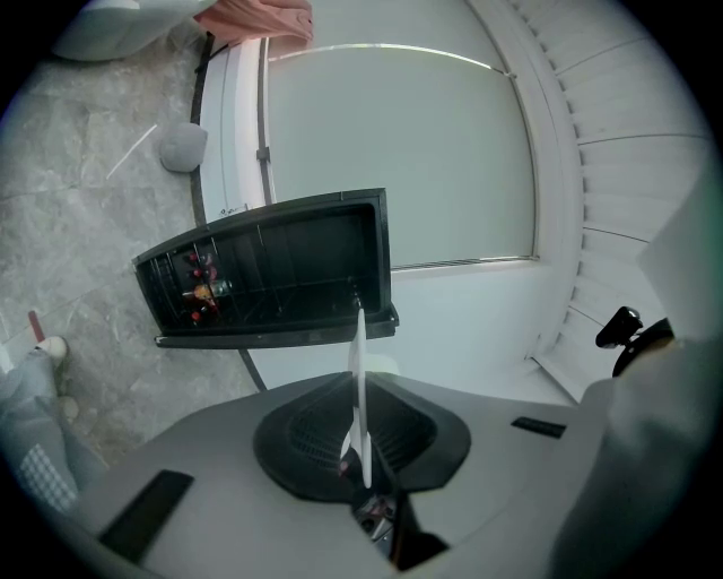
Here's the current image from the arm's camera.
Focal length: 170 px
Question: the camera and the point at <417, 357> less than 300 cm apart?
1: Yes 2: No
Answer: 1: Yes

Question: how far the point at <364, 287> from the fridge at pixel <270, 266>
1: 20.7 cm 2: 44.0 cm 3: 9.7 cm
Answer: 2: 44.0 cm

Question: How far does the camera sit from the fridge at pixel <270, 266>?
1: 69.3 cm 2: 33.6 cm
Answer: 1: 69.3 cm

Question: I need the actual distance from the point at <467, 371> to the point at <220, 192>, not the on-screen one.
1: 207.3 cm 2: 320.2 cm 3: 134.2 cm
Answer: 1: 207.3 cm

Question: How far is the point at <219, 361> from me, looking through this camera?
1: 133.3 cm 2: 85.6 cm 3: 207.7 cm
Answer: 2: 85.6 cm

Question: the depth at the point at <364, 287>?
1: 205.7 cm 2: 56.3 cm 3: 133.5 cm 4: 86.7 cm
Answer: 2: 56.3 cm

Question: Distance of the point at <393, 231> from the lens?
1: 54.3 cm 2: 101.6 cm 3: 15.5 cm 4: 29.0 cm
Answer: 2: 101.6 cm

